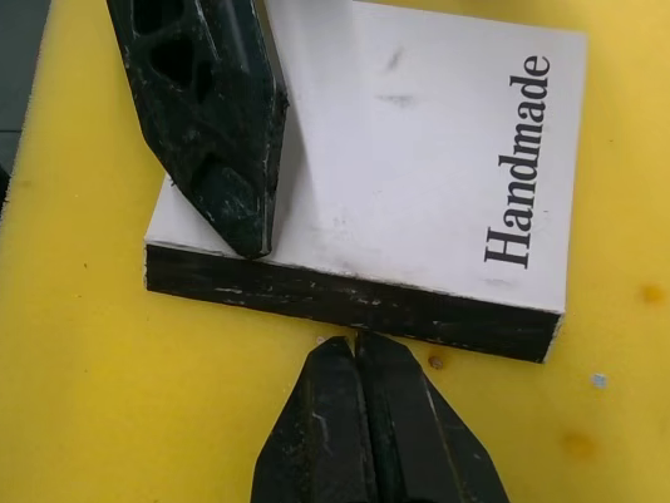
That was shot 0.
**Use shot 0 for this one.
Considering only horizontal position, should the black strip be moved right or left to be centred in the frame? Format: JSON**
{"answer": "left"}

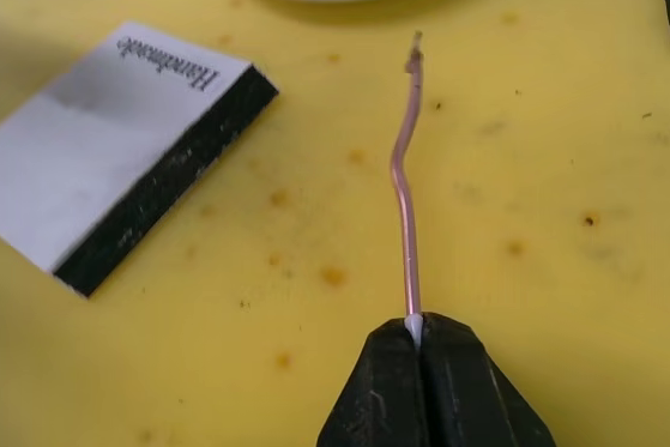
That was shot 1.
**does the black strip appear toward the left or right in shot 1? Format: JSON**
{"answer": "left"}

